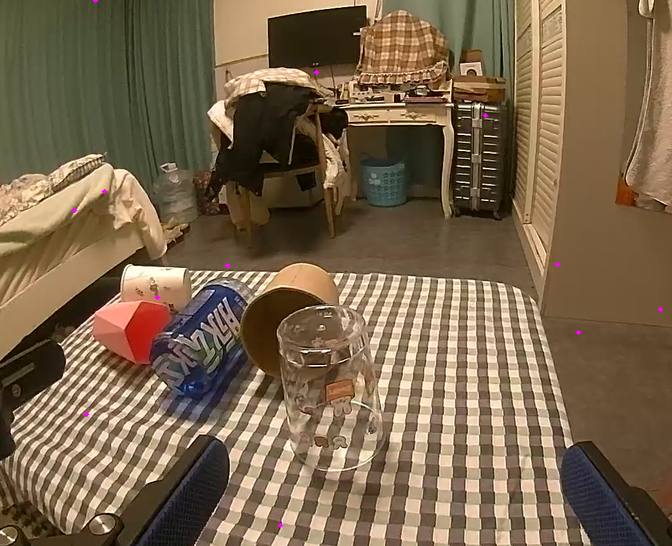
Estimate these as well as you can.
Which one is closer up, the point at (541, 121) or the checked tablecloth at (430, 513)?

checked tablecloth at (430, 513)

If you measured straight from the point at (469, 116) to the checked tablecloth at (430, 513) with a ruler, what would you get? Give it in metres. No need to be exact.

2.3

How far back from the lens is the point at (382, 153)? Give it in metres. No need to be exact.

2.8

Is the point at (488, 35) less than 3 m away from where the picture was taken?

Yep.

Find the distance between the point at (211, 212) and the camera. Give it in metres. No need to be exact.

3.0

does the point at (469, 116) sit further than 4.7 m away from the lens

Nope.

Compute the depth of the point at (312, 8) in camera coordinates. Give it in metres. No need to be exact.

2.5

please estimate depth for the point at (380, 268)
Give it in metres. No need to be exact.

1.8

